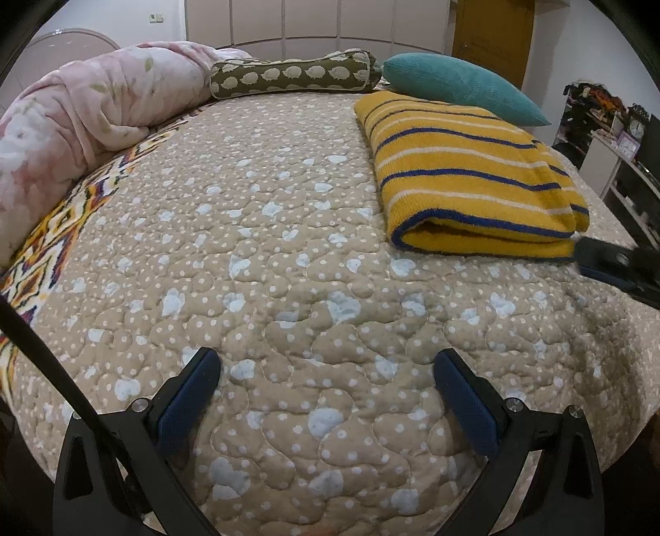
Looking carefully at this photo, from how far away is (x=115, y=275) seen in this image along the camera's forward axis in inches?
5.10

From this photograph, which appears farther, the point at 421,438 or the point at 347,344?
the point at 347,344

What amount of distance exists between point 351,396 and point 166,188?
0.24 m

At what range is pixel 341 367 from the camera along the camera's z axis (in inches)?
4.03

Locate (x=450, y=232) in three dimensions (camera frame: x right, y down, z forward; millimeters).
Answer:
(73, -26, 139)

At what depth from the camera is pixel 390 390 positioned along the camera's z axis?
9.6 cm

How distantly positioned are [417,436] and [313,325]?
6.8cm

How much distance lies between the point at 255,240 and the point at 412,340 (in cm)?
10.9

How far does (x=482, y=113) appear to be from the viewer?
178mm

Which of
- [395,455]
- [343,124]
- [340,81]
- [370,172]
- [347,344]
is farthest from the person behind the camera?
[340,81]

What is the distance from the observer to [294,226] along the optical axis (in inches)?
6.41

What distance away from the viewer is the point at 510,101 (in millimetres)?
350

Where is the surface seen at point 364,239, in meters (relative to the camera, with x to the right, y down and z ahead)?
(0.022, -0.023, 0.155)

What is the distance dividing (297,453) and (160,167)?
1.035 ft

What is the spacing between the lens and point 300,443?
81mm

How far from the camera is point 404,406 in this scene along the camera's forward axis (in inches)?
3.57

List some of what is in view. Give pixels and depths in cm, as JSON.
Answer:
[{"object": "teal cushion", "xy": [458, 89], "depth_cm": 37.5}]

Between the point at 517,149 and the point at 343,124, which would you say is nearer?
the point at 517,149
